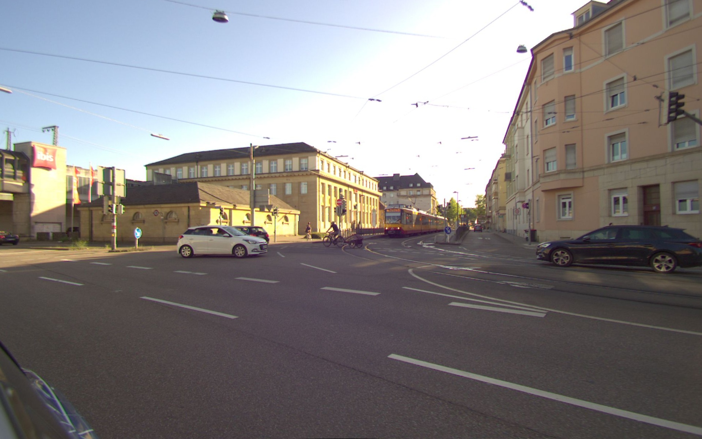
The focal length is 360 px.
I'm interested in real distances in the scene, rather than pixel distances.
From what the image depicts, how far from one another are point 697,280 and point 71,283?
52.6 feet

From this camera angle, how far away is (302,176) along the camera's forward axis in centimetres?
5925

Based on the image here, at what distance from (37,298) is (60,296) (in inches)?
14.6

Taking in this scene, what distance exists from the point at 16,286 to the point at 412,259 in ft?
40.2

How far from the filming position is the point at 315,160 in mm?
58979

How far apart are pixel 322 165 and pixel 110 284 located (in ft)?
176

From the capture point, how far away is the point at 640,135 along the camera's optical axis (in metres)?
21.5

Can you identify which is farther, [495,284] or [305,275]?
[305,275]

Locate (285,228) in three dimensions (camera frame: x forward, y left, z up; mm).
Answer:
(49300, 8113, -1308)

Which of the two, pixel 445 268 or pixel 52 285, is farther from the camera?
pixel 445 268

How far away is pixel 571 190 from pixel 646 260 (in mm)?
16770

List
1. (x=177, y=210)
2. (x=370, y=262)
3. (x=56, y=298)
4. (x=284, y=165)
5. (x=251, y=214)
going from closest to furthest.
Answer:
(x=56, y=298) < (x=370, y=262) < (x=177, y=210) < (x=251, y=214) < (x=284, y=165)

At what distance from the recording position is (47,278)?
420 inches

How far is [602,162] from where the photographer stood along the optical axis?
78.0 ft

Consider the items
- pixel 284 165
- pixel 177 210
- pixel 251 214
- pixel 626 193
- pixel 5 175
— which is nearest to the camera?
pixel 626 193

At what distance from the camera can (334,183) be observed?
65.9 meters

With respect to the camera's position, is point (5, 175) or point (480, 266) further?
point (5, 175)

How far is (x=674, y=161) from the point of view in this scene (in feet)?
64.9

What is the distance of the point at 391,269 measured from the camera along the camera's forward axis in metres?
11.4

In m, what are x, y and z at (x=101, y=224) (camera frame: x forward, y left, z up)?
(37.78, 25.27, -0.64)

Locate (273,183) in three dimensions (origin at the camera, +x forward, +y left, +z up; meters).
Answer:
(61.20, 12.11, 5.76)

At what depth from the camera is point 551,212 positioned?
2784 cm

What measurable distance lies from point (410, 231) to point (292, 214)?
18384 mm
